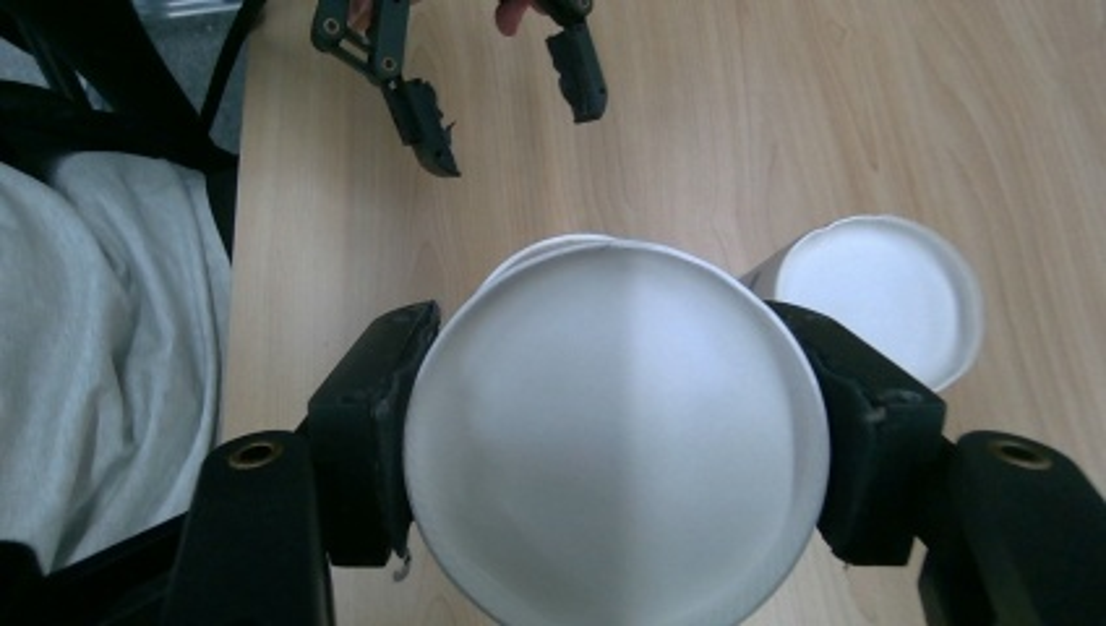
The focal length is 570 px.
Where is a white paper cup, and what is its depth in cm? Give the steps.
Pixel: (869, 269)
Edge pixels: (802, 239), (981, 336)
Size in pixels = √((981 − 802)² + (336 − 239)²) = 204 px
True size ≈ 5.6 cm
Depth = focal length × true size ÷ size in pixels = 570 × 5.6 ÷ 204 = 15.6 cm
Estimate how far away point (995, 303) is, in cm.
32.3
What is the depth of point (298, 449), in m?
0.066
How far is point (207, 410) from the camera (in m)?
0.342
